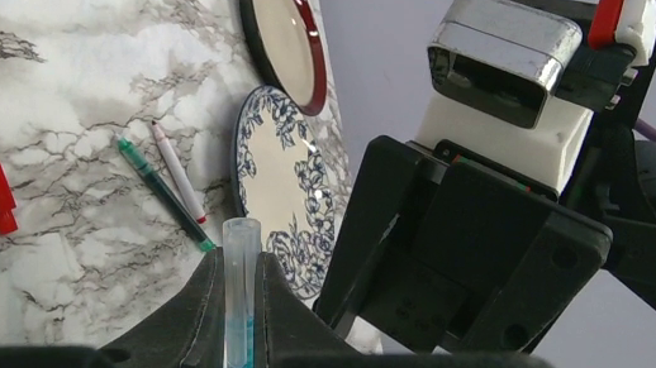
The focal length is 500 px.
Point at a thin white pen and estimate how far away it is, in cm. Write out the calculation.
Location: (174, 163)
Edge pixels: (152, 121), (201, 222)
Size in pixels = sqrt((201 - 152)^2 + (222 - 121)^2) = 112 px
Actual size: about 8.4 cm
Depth = focal length * actual size / size in pixels = 500 * 8.4 / 112 = 37.5 cm
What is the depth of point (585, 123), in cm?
17.7
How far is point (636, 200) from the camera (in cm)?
23.1
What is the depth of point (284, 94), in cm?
52.4
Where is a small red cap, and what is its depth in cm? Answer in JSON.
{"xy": [4, 221], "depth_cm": 23.5}
